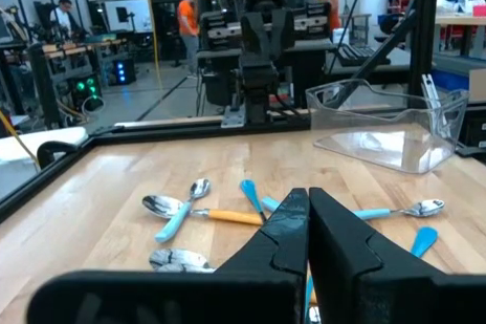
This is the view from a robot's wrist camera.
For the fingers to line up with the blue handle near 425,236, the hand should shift 16.0 centimetres to the right.
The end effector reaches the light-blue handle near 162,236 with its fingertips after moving 14.2 centimetres to the left, 17.8 centimetres down and 24.3 centimetres forward.
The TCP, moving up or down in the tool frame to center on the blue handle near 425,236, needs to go 16.8 centimetres down.
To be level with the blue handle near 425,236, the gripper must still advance 22.9 centimetres.
